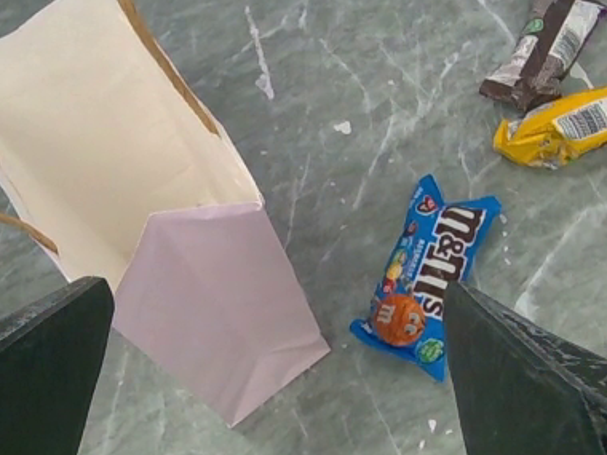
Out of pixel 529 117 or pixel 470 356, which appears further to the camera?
pixel 529 117

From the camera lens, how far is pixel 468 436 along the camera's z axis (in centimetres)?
12.8

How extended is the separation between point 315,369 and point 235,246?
0.18 metres

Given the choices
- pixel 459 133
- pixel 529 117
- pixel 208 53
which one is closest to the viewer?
pixel 529 117

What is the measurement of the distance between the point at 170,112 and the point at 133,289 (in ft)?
0.57

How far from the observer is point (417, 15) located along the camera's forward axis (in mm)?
508

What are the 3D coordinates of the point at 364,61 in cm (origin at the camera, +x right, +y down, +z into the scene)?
(4.9, -13.2, 49.7)

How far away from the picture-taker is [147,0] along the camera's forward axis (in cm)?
56.6

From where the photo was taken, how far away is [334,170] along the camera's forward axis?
1.509ft

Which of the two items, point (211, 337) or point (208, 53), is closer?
point (211, 337)

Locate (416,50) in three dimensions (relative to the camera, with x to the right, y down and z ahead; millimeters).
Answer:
(89, -140, 494)

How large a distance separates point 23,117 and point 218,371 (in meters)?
0.16

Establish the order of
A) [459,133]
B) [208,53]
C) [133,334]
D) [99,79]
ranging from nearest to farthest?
[133,334], [99,79], [459,133], [208,53]

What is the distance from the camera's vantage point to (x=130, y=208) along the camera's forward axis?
422 mm

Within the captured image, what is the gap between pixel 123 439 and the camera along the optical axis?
40.1 cm

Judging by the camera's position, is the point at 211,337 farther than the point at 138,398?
No

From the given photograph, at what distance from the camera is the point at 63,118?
32.7 centimetres

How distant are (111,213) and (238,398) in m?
0.15

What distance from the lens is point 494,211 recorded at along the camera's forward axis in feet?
1.34

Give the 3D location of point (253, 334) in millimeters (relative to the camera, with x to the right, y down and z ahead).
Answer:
(-28, 59, 346)

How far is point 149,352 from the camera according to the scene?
252 millimetres

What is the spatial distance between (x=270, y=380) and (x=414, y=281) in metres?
0.11

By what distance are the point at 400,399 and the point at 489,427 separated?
11.04 inches
